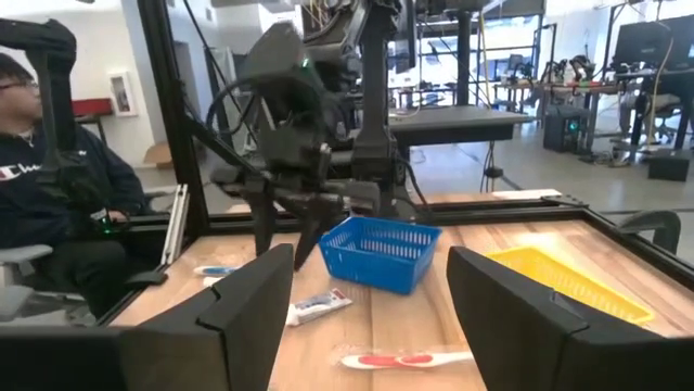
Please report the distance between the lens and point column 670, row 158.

130.7 inches

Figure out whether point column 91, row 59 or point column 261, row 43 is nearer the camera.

point column 261, row 43

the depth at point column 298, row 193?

14.6 inches

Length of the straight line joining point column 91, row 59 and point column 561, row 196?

193.1 inches

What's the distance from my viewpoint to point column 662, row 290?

16.8 inches

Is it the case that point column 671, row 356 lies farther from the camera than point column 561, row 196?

no

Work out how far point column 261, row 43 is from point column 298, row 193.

6.1 inches

